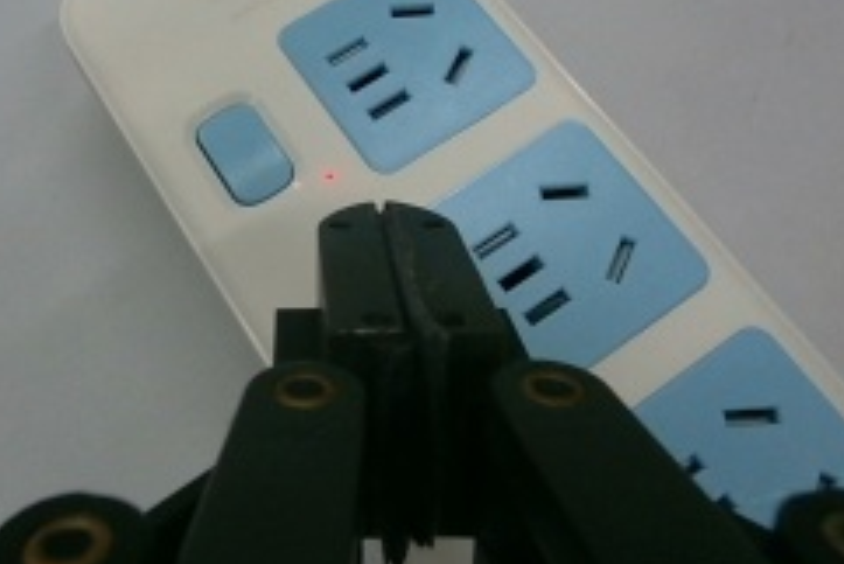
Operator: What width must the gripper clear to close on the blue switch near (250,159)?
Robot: Looks like 11 millimetres.
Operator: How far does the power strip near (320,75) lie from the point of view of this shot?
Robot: 133 millimetres, roughly.
